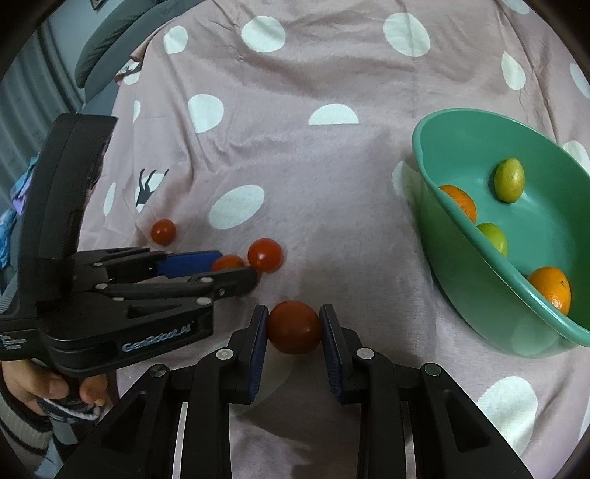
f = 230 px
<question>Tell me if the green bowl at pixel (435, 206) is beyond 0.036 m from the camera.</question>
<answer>Yes.</answer>
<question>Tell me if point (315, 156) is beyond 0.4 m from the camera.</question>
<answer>No.</answer>
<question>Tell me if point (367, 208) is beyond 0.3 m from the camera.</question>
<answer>No.</answer>
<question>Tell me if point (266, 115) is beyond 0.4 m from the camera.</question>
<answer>No.</answer>
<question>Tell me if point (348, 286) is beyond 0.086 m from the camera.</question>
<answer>Yes.</answer>
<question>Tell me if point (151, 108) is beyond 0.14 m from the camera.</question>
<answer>Yes.</answer>
